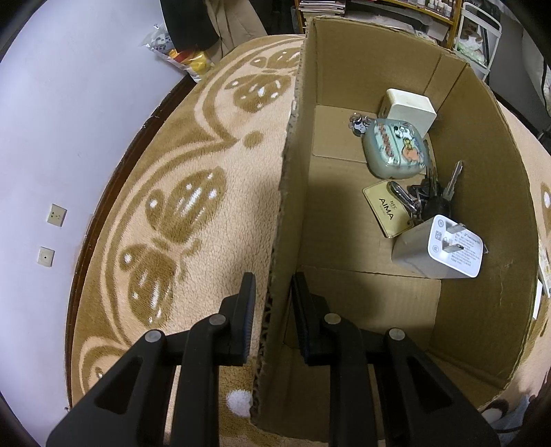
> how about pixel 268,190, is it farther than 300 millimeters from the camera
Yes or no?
no
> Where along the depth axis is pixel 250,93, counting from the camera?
255 millimeters
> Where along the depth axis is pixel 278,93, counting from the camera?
241 millimeters
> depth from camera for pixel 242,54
310 millimeters
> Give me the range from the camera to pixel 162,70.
744 millimeters
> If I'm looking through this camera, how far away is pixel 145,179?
251 millimeters
